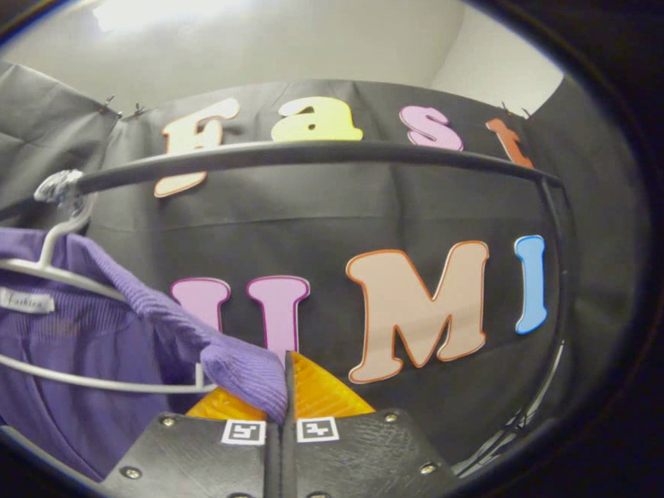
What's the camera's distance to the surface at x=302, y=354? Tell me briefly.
Approximately 41.4 cm.

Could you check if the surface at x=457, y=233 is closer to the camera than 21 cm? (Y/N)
N

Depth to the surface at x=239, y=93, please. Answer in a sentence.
Its depth is about 60.8 cm.

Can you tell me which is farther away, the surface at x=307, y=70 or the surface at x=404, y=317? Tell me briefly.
Probably the surface at x=307, y=70.

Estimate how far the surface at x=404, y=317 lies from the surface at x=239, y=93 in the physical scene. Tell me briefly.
~86.1 cm

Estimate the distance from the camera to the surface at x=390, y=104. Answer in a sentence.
It's 62.2 cm away.

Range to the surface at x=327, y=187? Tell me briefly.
About 50.1 cm from the camera.

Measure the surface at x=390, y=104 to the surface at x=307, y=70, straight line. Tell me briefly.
Just about 36.3 cm.

